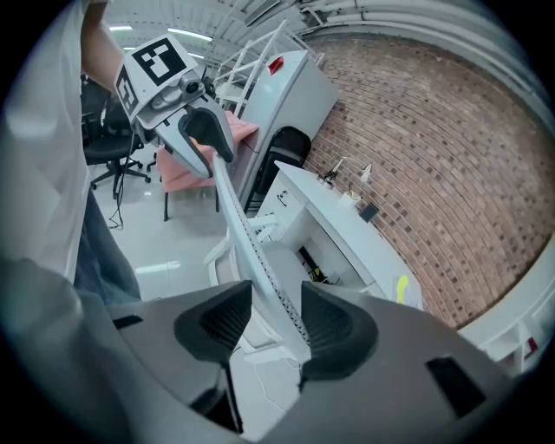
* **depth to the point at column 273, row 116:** 0.82 m
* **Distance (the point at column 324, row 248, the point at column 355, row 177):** 0.67 m
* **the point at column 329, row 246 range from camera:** 1.09 m
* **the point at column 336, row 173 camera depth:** 0.91 m
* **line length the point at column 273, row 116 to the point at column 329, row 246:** 1.13 m
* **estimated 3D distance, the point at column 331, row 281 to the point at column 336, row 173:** 0.94 m
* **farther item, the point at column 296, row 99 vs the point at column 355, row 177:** The point at column 355, row 177
